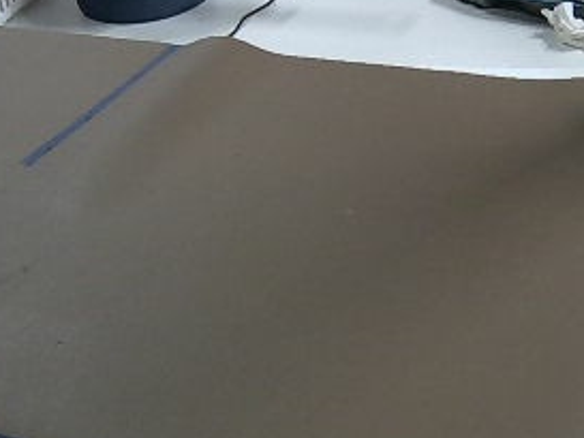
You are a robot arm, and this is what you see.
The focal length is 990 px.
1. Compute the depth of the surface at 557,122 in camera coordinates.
634 millimeters
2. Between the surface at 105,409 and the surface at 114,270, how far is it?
111 millimeters
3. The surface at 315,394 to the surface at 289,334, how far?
45 millimeters
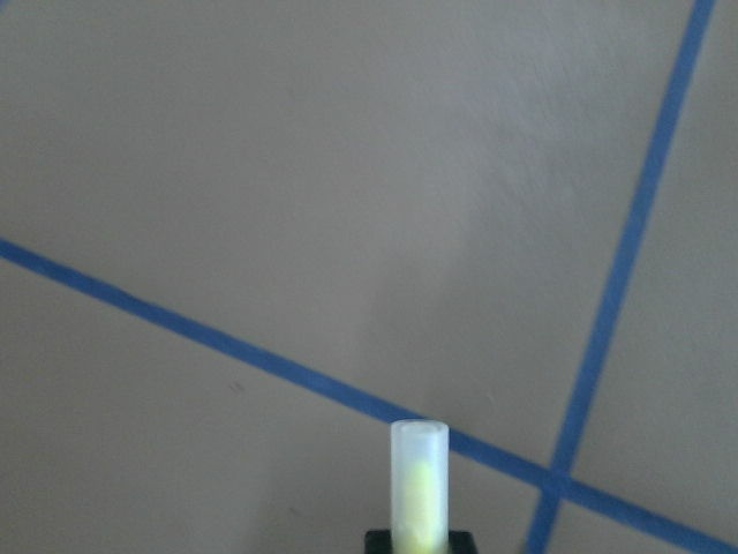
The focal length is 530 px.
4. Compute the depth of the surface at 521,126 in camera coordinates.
286 millimeters
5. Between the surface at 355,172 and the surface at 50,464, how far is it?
223 millimeters
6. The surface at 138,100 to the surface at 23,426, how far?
193 millimeters
